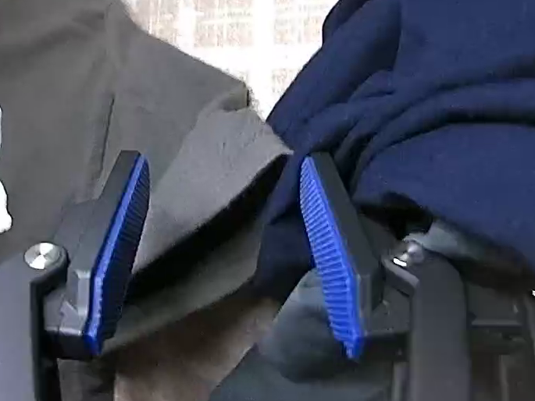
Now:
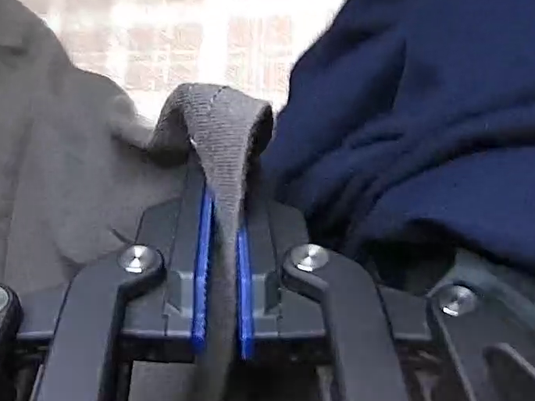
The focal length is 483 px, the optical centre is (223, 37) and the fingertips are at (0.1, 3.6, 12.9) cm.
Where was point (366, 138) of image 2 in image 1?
[368, 84]
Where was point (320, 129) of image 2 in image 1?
[329, 83]
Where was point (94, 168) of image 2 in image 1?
[166, 119]
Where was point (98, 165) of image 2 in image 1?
[168, 116]
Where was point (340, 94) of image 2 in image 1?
[348, 51]
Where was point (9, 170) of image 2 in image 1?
[104, 122]
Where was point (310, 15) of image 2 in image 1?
out of view
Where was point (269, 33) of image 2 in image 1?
out of view
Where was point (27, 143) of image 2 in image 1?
[114, 99]
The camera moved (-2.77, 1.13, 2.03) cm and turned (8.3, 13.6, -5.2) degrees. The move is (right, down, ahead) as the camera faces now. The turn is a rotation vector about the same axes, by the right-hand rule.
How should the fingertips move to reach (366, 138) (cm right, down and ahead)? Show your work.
In image 1: (368, 84)
Lens distortion: small
Corrected for the turn = (368, 84) rotated by (-8.3, -13.6, 5.2) degrees = (243, 161)
Disparity in x = 243 - 366 = -123 px
Pixels from centre = 243 - 223 = 20 px
Depth = (focal length * move right - pixels from centre * move ahead) / disparity = (483 * (-2.77) - 20 * 2.03) / (-123) = (-1337.91 - 40.6) / (-123) = -1378.51 / (-123) = 11.2 cm
Right of the camera ~ 3.5 cm
Down from the camera ~ 2.5 cm
Offset = (right, down, depth) - fingertips = (3.5, 2.5, 11.2) - (0.1, 3.6, 12.9) = (3.4, -1.1, -1.7) cm
If I closed now, would that point be between the fingertips? maybe
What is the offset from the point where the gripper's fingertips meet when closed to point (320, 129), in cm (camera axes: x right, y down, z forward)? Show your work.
In image 1: (329, 83)
Lens distortion: small
Corrected for the turn = (329, 83) rotated by (-8.3, -13.6, 5.2) degrees = (206, 158)
Disparity in x = 206 - 320 = -114 px
Pixels from centre = 206 - 223 = -17 px
Depth = (focal length * move right - pixels from centre * move ahead) / disparity = (483 * (-2.77) - (-17) * 2.03) / (-114) = (-1337.91 - (-34.51)) / (-114) = -1303.4 / (-114) = 11.4 cm
Right of the camera = (x - centre x) * depth / focal length = (320 - 223) * 11.4 / 483 = 2.3 cm
Down from the camera = (y - centre y) * depth / focal length = (129 - 37) * 11.4 / 483 = 2.2 cm
Offset = (right, down, depth) - fingertips = (2.3, 2.2, 11.4) - (0.1, 3.6, 12.9) = (2.2, -1.4, -1.5) cm
If I closed now, would that point be between the fingertips? maybe
